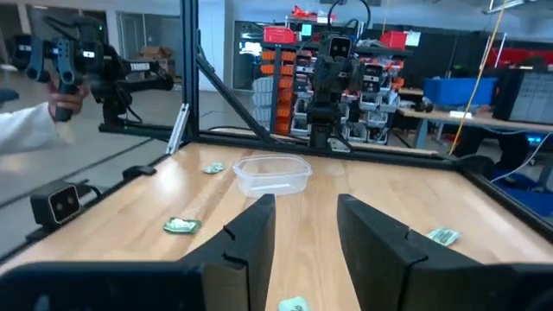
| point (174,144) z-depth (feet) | 2.3 |
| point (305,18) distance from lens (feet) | 9.1 |
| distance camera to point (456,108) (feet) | 7.2 |
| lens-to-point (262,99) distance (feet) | 9.3 |
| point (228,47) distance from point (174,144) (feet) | 14.4 |
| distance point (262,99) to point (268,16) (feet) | 7.5 |
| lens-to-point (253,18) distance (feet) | 14.7 |
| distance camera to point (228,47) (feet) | 15.3 |
